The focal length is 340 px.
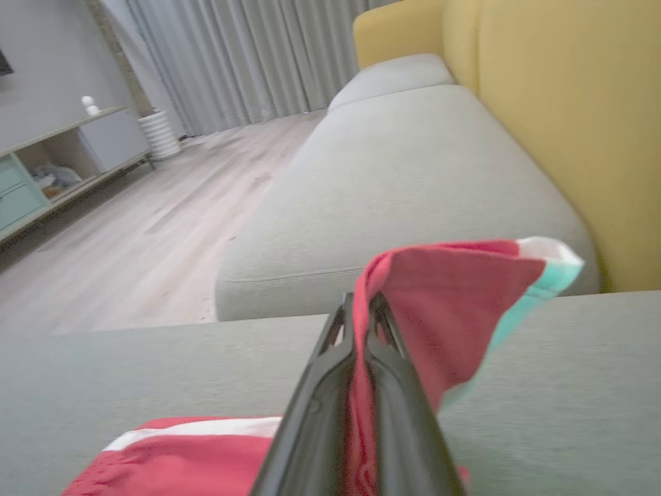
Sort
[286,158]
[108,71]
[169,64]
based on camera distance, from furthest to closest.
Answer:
[169,64] → [108,71] → [286,158]

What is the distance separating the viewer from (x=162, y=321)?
1.082 metres

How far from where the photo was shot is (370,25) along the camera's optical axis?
96.99 inches

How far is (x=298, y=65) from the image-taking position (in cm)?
332.1

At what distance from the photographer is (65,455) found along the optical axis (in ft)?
0.851

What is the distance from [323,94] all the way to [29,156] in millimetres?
2341

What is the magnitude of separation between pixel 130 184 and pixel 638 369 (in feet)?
10.253

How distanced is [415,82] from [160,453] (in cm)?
155.7

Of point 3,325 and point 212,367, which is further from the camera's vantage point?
point 3,325

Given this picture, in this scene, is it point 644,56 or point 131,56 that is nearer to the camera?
point 644,56

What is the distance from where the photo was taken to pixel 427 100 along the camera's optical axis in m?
1.062

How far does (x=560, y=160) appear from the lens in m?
0.556

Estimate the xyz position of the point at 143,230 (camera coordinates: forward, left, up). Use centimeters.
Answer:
(180.3, 94.4, 8.5)

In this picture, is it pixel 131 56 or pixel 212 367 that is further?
pixel 131 56

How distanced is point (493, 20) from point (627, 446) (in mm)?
1147

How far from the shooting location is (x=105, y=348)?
385 mm

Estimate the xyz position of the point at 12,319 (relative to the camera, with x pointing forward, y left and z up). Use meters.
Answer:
(1.361, 1.242, -0.281)

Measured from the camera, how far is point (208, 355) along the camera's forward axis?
325 millimetres

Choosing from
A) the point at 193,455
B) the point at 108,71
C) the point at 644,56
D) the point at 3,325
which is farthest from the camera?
the point at 108,71

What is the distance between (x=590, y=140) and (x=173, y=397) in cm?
59.4

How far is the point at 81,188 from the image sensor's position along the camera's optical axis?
7.394 ft

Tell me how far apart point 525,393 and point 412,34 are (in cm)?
264.4

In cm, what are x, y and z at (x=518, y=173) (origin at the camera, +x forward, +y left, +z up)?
(54.3, -30.7, 12.2)
